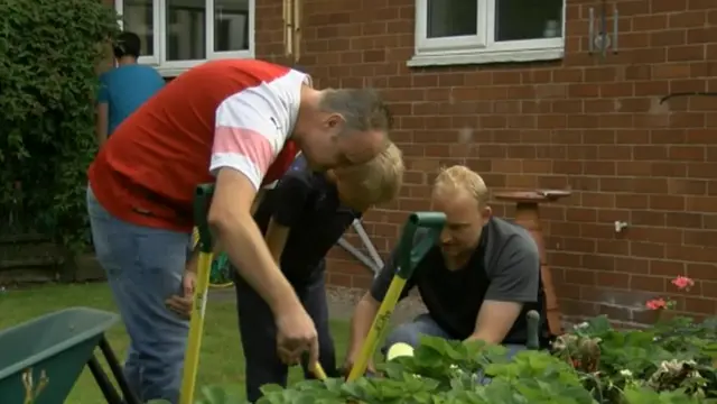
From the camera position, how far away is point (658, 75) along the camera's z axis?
6766mm

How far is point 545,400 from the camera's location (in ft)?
8.23

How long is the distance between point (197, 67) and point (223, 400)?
131cm

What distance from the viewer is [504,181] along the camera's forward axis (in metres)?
7.64

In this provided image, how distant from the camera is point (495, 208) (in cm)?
770

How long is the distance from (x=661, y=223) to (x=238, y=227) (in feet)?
14.3

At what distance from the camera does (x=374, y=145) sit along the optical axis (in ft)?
10.4

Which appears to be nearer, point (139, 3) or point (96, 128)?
point (96, 128)

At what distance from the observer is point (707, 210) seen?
21.6ft

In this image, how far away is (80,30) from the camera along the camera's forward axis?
9.86 meters

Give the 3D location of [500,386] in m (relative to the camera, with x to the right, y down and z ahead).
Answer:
(0.29, 0.38, 2.54)

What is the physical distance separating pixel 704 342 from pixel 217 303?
5.68 m

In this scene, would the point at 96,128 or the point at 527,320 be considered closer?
the point at 527,320

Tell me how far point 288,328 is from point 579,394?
70cm

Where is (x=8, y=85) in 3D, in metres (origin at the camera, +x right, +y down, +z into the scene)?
(-2.65, -0.88, 9.40)

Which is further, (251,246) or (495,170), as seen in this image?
(495,170)

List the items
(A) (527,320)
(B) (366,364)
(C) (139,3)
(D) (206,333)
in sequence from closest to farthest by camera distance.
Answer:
(B) (366,364) → (A) (527,320) → (D) (206,333) → (C) (139,3)

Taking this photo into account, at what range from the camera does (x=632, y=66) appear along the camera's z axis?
6.89m

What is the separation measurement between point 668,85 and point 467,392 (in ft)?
14.9

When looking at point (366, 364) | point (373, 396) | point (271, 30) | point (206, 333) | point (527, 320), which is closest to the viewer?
point (373, 396)

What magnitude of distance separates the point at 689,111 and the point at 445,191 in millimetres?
2902

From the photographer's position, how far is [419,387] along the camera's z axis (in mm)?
2568

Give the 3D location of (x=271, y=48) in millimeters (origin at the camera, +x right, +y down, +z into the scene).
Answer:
(-659, -1161, 9422)
